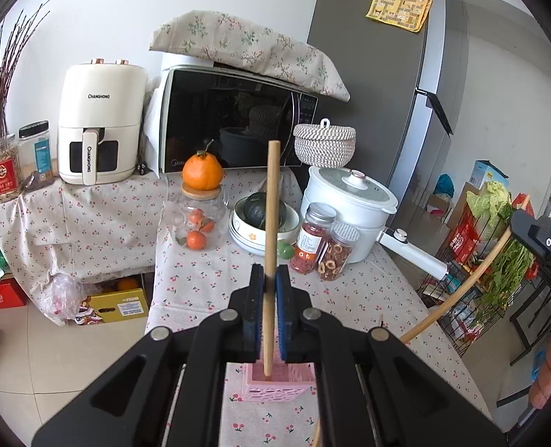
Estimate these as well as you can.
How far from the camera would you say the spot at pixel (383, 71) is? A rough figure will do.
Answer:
~560 millimetres
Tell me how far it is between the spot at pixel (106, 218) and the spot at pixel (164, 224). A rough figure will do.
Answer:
~158 millimetres
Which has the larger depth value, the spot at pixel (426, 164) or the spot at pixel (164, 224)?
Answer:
the spot at pixel (426, 164)
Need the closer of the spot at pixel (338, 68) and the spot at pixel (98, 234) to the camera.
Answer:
the spot at pixel (98, 234)
